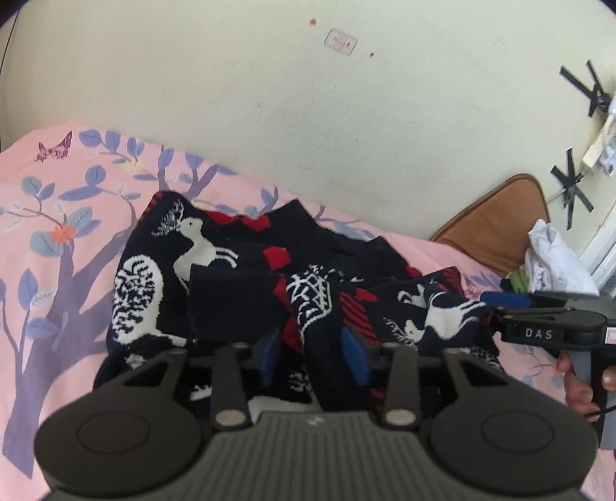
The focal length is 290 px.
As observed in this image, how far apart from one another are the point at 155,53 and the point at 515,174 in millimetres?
523

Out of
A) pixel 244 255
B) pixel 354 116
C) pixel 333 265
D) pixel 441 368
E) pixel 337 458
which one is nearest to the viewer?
pixel 337 458

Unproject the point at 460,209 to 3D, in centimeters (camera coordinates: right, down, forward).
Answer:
(22.3, -8.7, 39.4)

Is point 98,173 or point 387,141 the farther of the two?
point 387,141

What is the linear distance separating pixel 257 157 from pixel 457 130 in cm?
26.0

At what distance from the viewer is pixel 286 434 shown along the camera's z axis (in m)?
0.055

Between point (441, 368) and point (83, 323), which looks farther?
point (83, 323)

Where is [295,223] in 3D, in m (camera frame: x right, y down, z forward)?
(-0.017, -0.040, 0.268)

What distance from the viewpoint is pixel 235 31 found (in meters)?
0.225

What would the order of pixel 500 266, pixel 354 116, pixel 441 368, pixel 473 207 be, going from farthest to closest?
1. pixel 500 266
2. pixel 473 207
3. pixel 354 116
4. pixel 441 368

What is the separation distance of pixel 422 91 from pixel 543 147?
24.0 centimetres

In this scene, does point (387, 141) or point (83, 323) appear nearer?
point (83, 323)

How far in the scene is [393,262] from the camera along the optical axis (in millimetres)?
302

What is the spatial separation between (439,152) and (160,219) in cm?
33.4

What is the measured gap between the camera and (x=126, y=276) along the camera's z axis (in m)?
0.145

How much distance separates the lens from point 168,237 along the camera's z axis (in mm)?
181

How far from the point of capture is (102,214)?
0.197 m

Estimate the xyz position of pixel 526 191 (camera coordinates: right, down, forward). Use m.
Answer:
(0.342, -0.121, 0.360)

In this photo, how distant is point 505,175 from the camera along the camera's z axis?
35.5 cm

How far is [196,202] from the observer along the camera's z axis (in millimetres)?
267

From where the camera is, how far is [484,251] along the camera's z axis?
425 mm

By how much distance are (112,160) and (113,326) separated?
251mm
